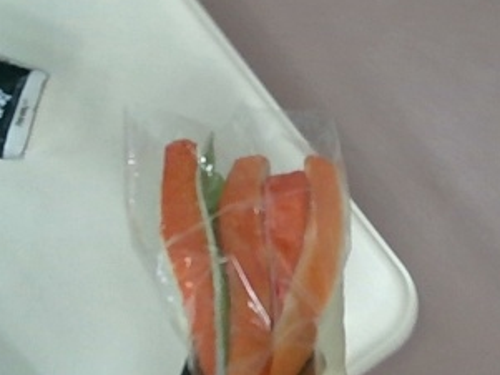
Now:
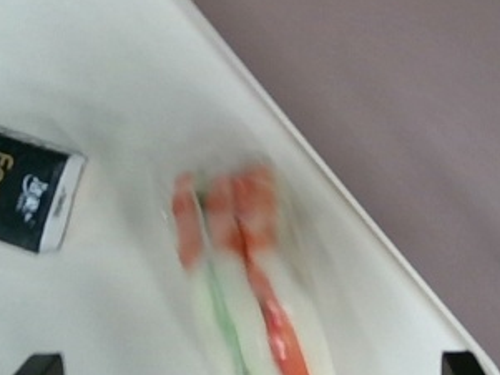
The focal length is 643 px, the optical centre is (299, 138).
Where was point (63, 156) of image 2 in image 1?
[26, 71]
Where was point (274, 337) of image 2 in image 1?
hidden
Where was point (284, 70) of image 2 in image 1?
[230, 2]
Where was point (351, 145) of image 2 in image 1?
[287, 72]
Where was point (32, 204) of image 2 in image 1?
out of view
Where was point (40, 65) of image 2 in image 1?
out of view
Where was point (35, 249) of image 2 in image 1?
out of view
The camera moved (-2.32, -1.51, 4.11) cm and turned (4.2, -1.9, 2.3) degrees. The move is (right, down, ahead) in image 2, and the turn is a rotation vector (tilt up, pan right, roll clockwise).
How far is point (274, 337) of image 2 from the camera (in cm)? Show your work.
In image 1: hidden, so can't triangulate
Depth by eye ≈ 32.3 cm
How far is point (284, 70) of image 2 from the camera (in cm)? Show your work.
In image 1: (230, 2)
Lens distortion: small
Corrected for the turn = (230, 2) rotated by (-4.2, 1.9, -2.3) degrees = (248, 53)
Parallax in x = 248 - 284 = -36 px
Pixels from centre = 248 - 299 = -51 px
Depth = (focal length * move right - pixels from centre * move ahead) / parallax = (643 * (-2.32) - (-51) * 4.11) / (-36) = (-1491.76 - (-209.61)) / (-36) = -1282.15 / (-36) = 35.6 cm
